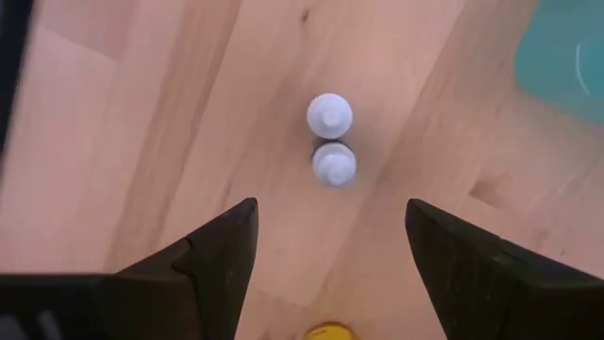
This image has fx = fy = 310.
The white cap seen at [330, 111] has a width of 1.7 cm.
The camera sees the white cap seen at [330, 111] at a depth of 11.4 cm.
